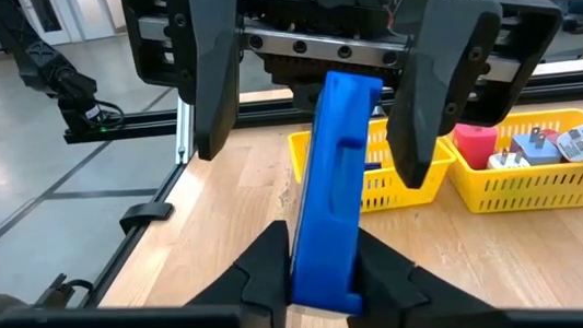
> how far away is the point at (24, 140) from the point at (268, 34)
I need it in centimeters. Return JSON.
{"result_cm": 359.0}
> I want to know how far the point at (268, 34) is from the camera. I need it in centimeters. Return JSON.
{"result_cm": 15.6}
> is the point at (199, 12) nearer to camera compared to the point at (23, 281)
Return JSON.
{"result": true}
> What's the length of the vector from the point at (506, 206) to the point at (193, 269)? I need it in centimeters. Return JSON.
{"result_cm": 30.0}
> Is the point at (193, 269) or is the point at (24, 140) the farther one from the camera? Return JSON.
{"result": "point at (24, 140)"}
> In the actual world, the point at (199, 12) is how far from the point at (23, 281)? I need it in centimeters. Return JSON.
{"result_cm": 182.5}
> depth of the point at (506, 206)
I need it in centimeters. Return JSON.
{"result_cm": 33.8}
